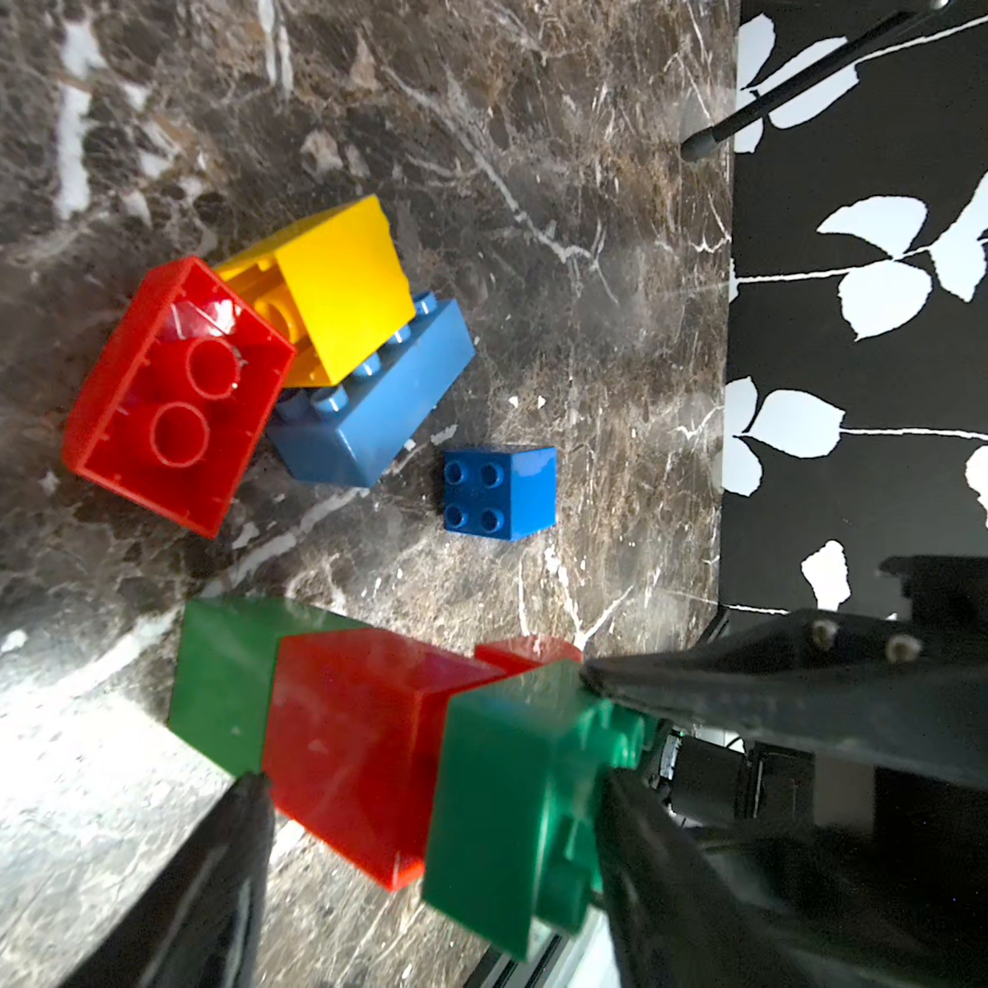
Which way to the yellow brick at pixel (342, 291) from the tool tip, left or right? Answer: Left.
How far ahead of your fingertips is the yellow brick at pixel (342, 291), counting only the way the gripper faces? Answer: Roughly 8.0 cm.
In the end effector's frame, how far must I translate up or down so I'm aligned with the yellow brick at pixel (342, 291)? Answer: Up: 6.5 cm.
